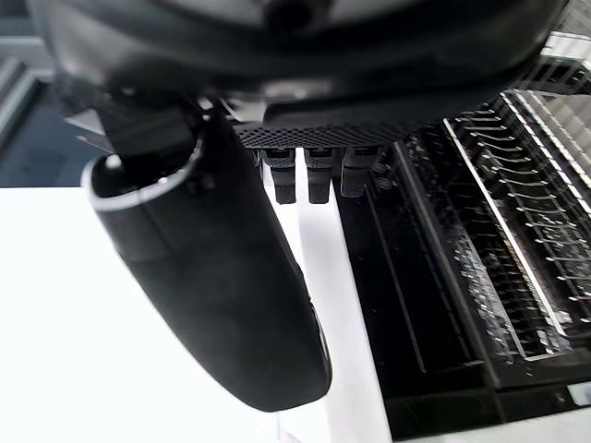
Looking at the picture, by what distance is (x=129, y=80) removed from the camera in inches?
1.75

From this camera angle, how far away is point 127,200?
4.7 cm

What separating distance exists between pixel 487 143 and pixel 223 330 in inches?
17.24

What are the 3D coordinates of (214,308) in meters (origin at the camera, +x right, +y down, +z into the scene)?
(-0.018, 0.018, 0.061)

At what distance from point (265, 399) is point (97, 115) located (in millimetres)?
78

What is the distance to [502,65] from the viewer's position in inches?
1.94

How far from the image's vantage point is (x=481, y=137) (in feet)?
1.25

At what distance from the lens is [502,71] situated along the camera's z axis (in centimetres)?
5.0

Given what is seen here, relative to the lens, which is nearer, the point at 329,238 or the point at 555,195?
the point at 329,238

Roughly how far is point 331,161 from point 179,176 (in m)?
0.10

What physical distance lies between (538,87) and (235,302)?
1.948ft

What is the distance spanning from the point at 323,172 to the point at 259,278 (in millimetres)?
104

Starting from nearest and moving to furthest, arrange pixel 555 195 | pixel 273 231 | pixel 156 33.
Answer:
pixel 156 33 → pixel 273 231 → pixel 555 195

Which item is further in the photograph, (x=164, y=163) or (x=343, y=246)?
(x=343, y=246)

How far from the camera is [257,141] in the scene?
8.0cm

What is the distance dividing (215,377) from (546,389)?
277mm

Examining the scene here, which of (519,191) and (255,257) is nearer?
(255,257)

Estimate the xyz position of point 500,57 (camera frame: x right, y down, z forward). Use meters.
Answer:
(0.035, -0.029, 0.048)

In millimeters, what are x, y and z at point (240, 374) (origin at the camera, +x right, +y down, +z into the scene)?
(-15, 38, 73)

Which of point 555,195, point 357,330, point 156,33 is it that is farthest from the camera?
point 555,195

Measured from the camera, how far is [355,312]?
20.4cm

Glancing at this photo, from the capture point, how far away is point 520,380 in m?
0.22

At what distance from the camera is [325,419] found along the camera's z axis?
171mm
